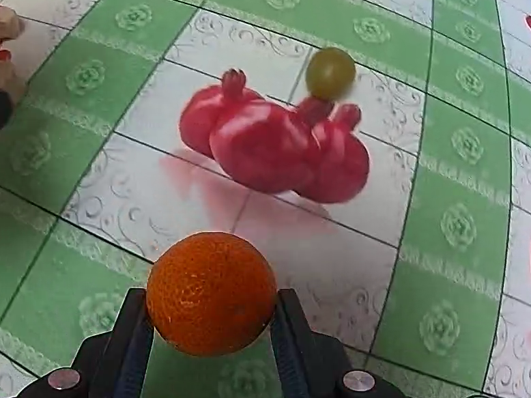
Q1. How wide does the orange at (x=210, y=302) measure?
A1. It measures about 1.3 inches.

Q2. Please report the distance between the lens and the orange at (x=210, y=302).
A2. I'd say 3.8 inches.

